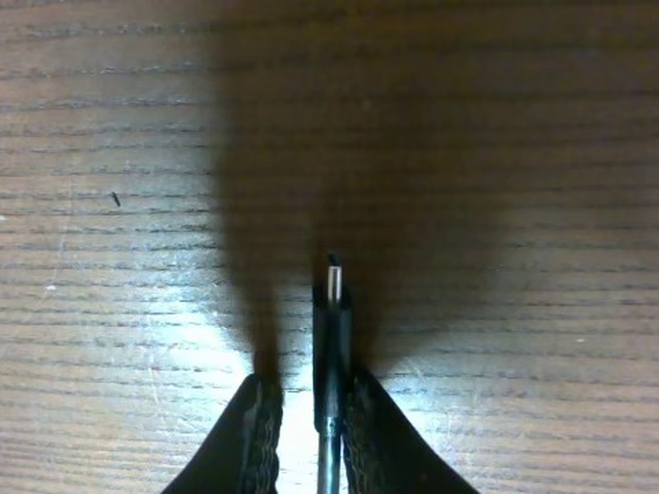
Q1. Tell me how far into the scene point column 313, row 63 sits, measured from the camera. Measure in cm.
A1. 6.8

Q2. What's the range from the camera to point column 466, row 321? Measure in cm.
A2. 8.6

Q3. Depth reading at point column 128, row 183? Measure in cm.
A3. 7.7

